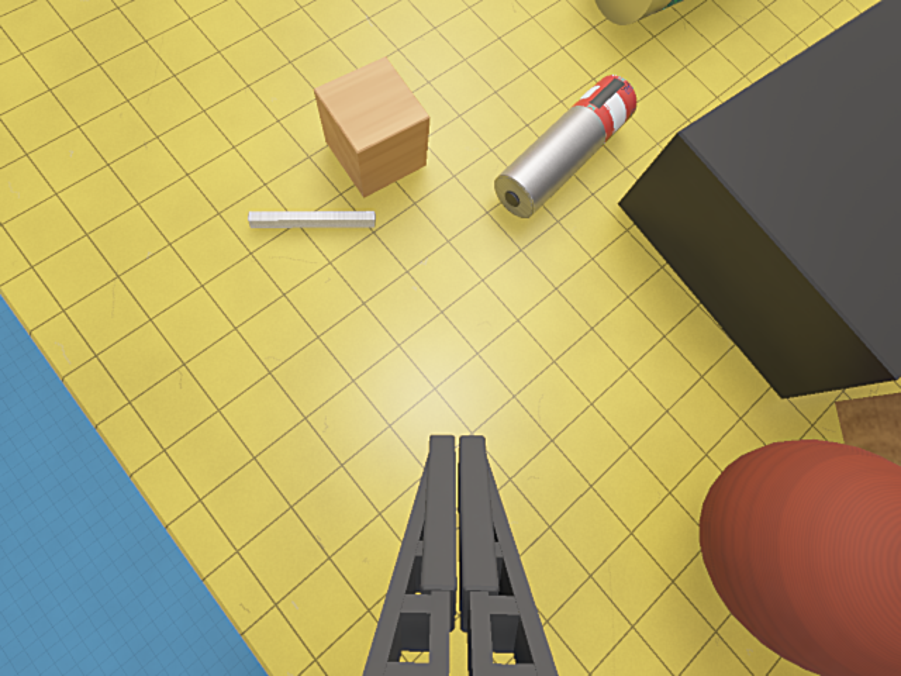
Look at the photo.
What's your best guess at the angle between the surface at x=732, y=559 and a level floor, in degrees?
about 81°

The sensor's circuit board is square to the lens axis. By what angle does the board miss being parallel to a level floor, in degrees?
about 16°

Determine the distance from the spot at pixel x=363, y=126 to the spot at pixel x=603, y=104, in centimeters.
about 10 centimeters

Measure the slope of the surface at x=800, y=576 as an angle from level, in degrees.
about 50°

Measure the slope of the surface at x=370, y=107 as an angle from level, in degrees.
about 0°

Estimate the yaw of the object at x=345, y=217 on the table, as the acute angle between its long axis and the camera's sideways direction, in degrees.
about 3°

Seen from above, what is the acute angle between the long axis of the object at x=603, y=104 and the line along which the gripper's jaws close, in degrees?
about 48°

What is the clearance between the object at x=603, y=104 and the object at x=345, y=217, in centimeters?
about 5 centimeters

